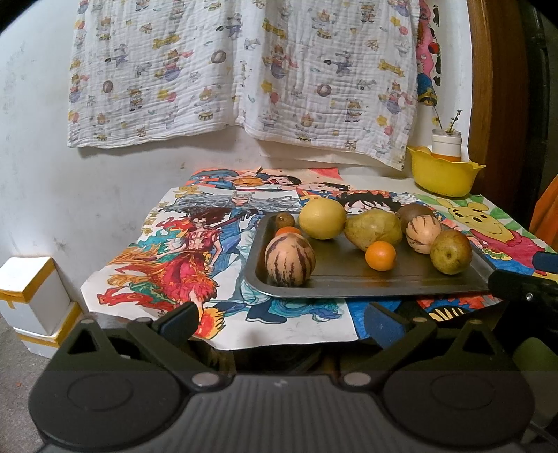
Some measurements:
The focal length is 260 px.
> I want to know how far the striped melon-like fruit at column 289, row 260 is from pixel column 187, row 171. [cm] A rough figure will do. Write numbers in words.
fifty-one centimetres
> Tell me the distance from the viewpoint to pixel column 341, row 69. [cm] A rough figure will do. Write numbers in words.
fifty-one centimetres
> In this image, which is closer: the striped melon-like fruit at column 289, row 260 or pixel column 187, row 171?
the striped melon-like fruit at column 289, row 260
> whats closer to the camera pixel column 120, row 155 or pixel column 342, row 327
pixel column 342, row 327
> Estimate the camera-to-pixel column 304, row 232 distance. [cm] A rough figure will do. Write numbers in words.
thirty-six centimetres
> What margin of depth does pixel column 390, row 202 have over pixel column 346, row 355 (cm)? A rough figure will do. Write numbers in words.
thirty centimetres
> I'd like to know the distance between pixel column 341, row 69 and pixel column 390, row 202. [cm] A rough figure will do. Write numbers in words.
thirty-five centimetres
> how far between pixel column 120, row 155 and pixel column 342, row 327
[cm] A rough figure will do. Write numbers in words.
sixty-nine centimetres
